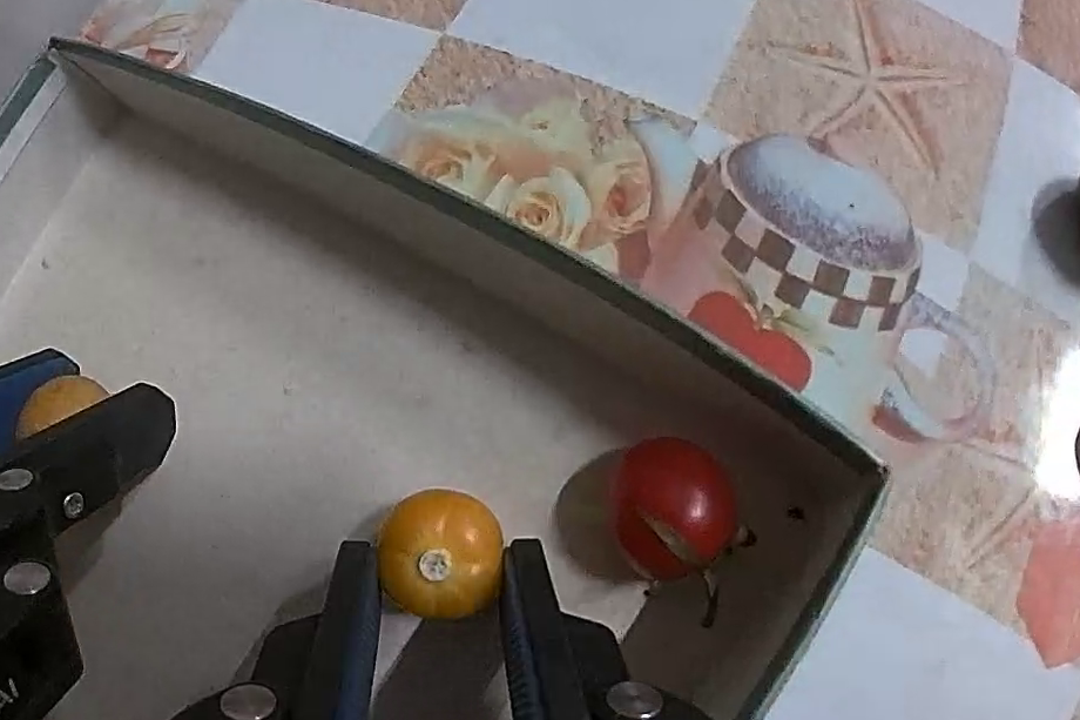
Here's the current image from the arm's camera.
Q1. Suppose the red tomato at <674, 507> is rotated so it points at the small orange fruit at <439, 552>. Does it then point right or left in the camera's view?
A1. Left.

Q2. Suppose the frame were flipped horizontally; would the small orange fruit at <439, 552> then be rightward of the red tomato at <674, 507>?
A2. Yes.

